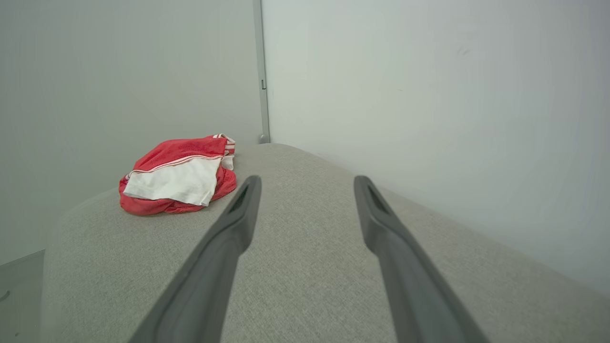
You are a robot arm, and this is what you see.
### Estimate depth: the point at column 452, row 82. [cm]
46.6 cm

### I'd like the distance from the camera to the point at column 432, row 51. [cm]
47.6 cm

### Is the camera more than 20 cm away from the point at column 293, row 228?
Yes

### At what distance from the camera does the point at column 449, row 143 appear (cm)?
50.0 cm

